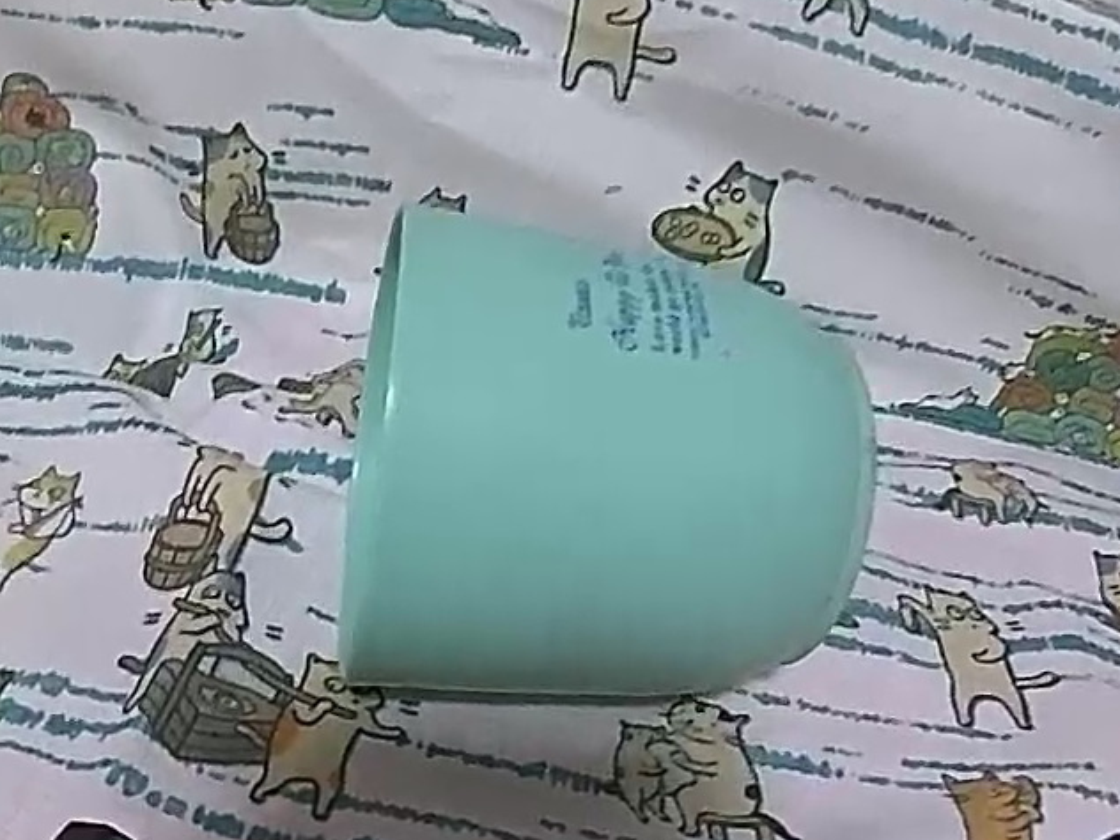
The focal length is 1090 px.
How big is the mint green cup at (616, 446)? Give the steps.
True size ≈ 8.1 cm
Endpoints: (586, 697), (640, 254)
Size in pixels = √((640 - 586)² + (697 - 254)²) = 446 px
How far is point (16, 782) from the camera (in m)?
0.18
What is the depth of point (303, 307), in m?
0.34
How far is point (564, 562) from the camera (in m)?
0.18
